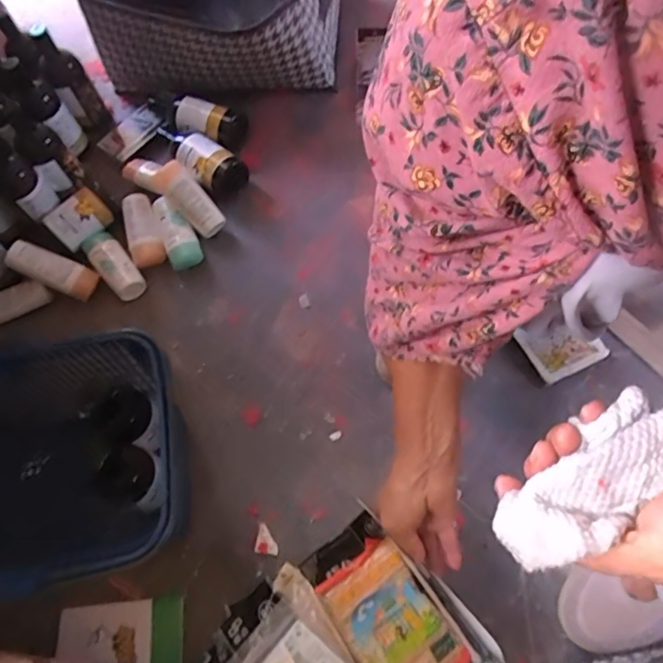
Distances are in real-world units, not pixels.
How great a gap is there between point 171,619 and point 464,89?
0.635 meters

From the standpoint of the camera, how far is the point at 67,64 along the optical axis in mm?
904

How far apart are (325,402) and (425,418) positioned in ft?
0.880

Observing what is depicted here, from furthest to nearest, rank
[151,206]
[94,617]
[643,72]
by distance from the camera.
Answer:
1. [151,206]
2. [94,617]
3. [643,72]

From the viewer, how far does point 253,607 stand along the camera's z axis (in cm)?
50.7

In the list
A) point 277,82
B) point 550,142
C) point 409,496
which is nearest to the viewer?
point 550,142

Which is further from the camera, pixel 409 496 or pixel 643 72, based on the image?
pixel 409 496

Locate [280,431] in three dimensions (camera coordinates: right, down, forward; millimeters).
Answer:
(-65, 129, 689)

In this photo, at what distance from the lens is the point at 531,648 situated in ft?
1.893

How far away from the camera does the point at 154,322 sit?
76.9cm

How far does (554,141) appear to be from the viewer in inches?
8.62

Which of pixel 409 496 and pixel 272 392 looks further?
pixel 272 392

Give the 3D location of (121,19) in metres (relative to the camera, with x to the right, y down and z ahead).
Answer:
(-0.347, -0.517, 0.887)

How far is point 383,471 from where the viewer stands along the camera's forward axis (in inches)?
26.16

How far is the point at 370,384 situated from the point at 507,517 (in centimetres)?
46.4

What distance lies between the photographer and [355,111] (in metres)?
0.948

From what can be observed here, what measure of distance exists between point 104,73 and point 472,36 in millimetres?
1073

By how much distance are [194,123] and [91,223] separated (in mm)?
248

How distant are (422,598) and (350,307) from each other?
15.80 inches

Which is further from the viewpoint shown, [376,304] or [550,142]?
[376,304]

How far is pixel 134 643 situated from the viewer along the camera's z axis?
60.1cm

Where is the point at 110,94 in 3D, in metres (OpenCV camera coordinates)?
(-0.441, -0.474, 1.069)

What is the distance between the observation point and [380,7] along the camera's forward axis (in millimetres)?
1116
